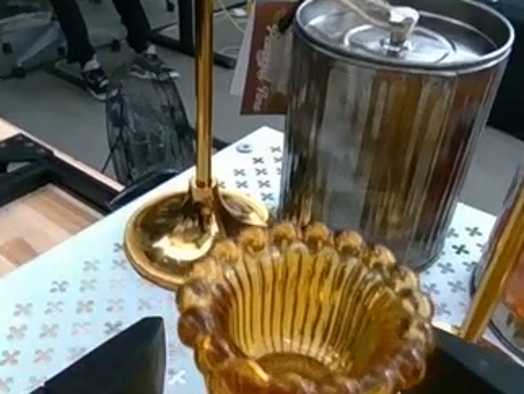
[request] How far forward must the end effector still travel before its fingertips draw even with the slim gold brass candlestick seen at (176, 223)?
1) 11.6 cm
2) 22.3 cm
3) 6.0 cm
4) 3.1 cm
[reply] 1)
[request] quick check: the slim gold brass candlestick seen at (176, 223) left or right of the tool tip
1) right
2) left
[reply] 2)
